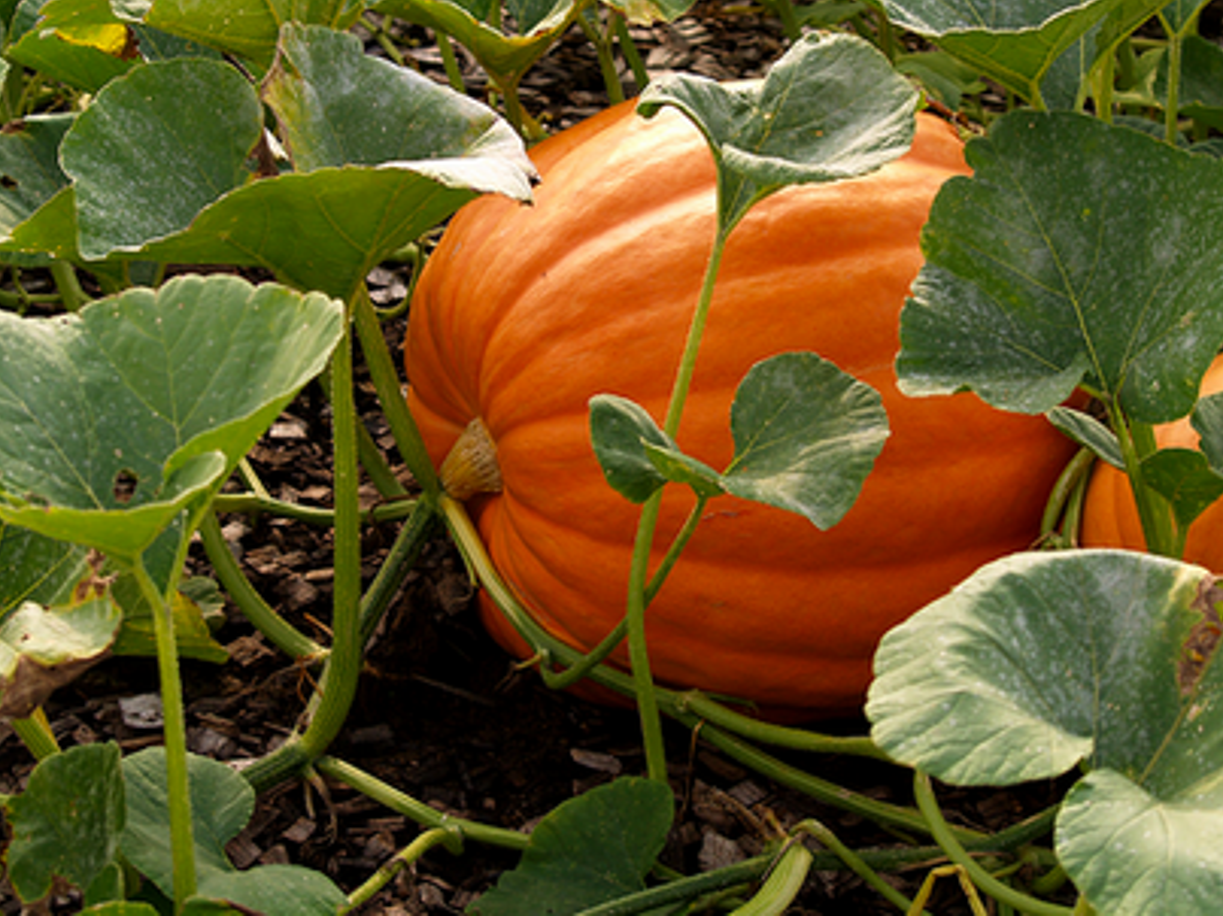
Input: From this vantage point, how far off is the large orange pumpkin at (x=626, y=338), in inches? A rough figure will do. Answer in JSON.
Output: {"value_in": 64}
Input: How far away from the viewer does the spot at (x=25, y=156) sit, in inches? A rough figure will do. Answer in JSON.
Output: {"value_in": 66}
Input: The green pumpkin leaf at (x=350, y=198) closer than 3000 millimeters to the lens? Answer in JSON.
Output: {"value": true}
